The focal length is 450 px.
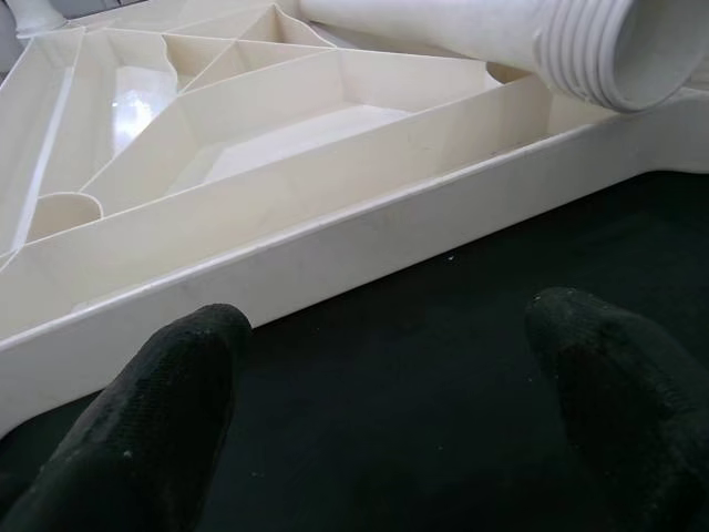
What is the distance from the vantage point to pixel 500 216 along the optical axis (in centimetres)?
17.9

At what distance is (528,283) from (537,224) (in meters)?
0.034

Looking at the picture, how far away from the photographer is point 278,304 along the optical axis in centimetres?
16.4

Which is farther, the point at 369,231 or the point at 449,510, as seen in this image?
the point at 369,231

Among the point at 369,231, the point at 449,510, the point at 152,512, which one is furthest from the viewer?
the point at 369,231

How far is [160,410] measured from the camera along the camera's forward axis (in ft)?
0.210

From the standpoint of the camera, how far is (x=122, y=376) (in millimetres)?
68

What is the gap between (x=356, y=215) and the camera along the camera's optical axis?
0.152 meters

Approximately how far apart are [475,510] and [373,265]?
8.7cm

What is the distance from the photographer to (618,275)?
0.533 feet

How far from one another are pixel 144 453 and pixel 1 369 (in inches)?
4.45

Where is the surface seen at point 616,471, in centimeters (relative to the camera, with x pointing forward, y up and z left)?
(6.8, -3.1, -3.9)

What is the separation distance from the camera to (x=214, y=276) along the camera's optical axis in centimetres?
14.6

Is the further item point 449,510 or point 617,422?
point 449,510

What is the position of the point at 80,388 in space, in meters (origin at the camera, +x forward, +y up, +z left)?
(0.154, -0.042, 0.095)

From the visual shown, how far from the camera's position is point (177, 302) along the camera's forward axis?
0.146 metres

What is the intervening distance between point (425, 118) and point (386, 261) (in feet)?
0.221

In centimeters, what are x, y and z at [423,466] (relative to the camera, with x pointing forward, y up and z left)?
(12.7, -5.7, -1.8)

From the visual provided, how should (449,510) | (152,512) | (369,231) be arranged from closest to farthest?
(152,512) < (449,510) < (369,231)

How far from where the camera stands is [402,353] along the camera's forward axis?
0.156 metres

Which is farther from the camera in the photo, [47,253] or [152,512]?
[47,253]

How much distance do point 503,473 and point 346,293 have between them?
0.085 m

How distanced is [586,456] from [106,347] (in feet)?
0.459
